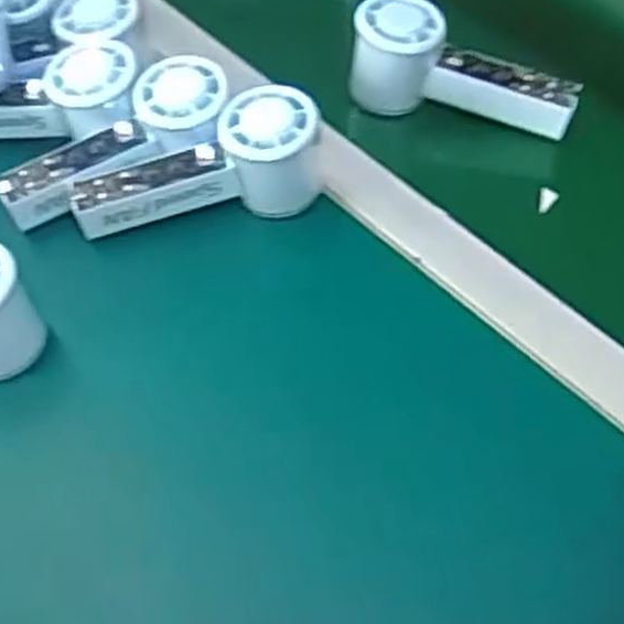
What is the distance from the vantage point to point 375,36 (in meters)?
0.574

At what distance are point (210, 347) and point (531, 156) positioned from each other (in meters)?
0.260

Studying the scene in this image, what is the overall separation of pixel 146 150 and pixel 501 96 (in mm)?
233

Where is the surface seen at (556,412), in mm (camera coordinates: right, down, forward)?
(133, 56, 474)

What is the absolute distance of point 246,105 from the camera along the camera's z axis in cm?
52.1

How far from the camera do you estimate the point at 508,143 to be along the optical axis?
0.607 meters

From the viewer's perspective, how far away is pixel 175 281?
1.757 ft

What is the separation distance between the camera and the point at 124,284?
0.534 metres

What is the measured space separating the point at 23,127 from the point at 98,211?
10.3 cm

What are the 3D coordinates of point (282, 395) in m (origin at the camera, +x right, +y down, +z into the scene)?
(-0.018, 0.051, 0.518)

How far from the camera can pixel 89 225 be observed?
1.723ft

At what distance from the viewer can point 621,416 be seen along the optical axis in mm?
464

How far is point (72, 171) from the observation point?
53.1cm

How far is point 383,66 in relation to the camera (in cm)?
58.5

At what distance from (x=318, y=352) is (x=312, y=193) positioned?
0.104m

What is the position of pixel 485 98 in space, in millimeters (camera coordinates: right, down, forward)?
(114, -139, 586)
